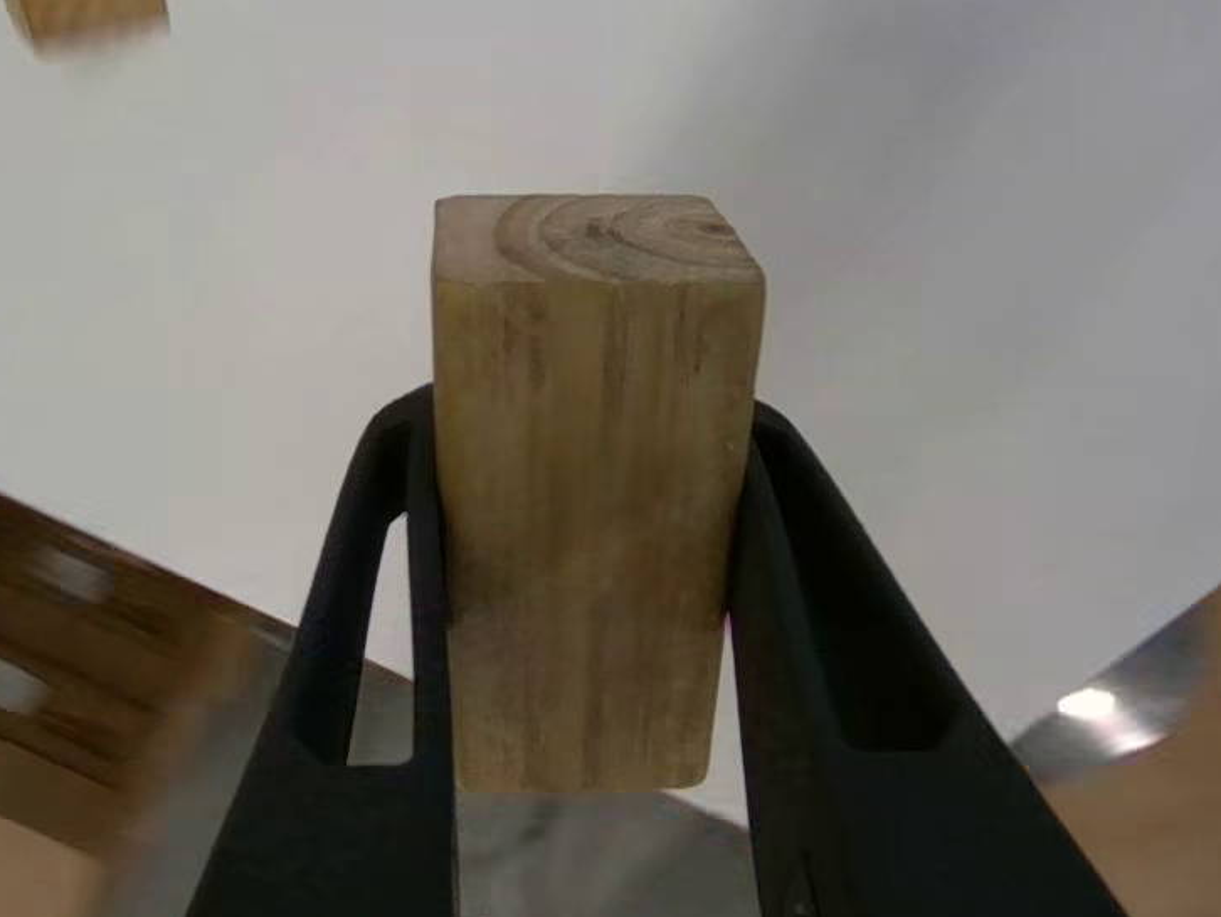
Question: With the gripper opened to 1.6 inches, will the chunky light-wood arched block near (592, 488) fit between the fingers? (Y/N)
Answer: Y

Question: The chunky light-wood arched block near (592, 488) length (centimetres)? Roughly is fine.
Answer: around 7 centimetres

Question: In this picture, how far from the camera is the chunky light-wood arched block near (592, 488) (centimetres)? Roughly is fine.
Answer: around 10 centimetres

